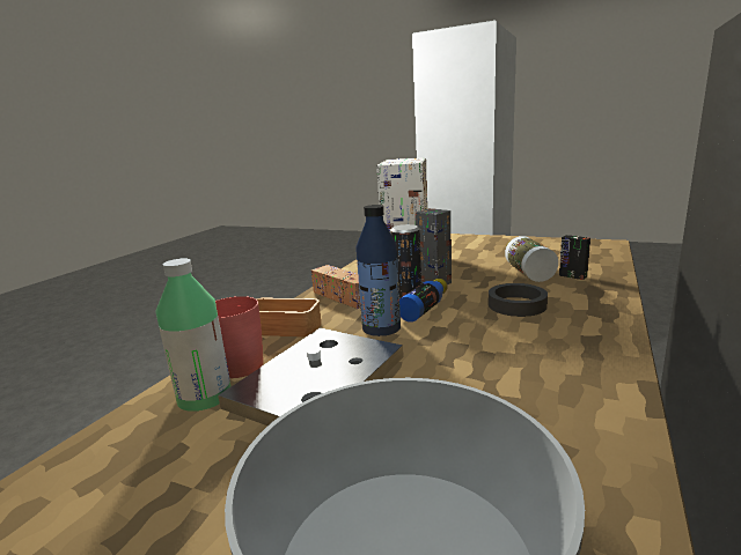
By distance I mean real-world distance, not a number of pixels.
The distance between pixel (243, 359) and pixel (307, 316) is 138 mm.
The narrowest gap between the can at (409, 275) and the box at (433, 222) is 33 mm.
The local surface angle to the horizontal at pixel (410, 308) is 89 deg.
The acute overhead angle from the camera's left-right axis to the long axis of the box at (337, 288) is 48 deg.
